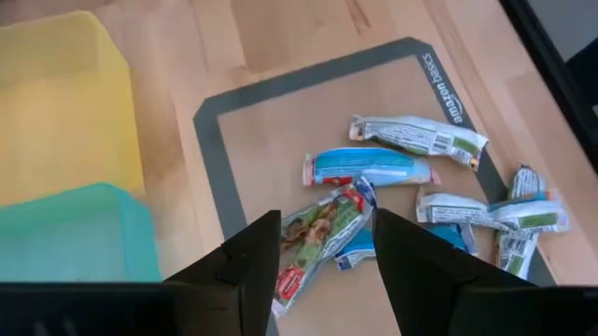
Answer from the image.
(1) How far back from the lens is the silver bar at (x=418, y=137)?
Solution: 307 mm
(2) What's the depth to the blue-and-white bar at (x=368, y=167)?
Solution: 297 mm
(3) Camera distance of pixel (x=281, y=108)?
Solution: 347 mm
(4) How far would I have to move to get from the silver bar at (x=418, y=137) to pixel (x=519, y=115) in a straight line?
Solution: 132 mm
